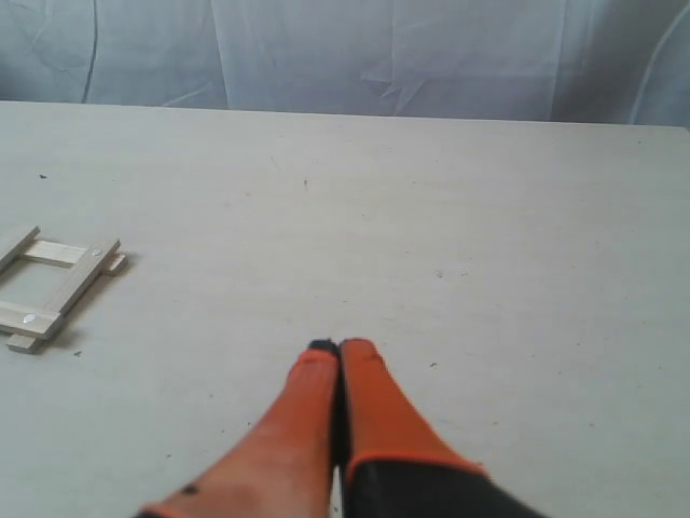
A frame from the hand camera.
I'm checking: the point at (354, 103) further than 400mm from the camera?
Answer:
yes
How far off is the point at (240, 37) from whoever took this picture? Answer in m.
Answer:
approximately 0.737m
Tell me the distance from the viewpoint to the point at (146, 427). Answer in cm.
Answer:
approximately 30.1cm
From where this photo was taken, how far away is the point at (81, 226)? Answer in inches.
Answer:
approximately 18.4in
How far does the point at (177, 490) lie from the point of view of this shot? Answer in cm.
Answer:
approximately 27.2cm
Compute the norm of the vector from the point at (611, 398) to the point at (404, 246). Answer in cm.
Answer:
approximately 18.6cm
